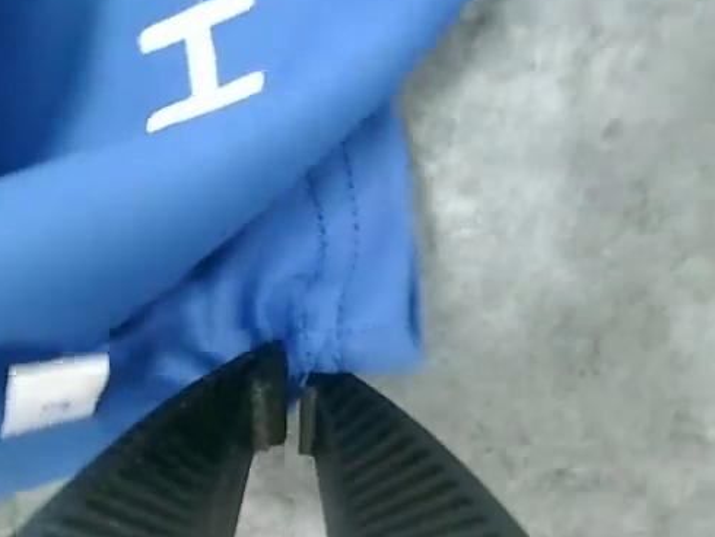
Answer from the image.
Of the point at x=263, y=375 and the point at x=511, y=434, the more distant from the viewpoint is the point at x=511, y=434.
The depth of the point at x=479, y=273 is 12.2 centimeters.
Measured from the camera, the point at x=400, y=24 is 9.8 centimeters away.
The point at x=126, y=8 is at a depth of 10.1 centimeters.
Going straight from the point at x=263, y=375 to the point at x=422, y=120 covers 5.1 centimeters.
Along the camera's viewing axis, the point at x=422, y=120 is 11.2 centimeters out.
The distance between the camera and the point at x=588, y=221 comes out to 12.1 centimeters.
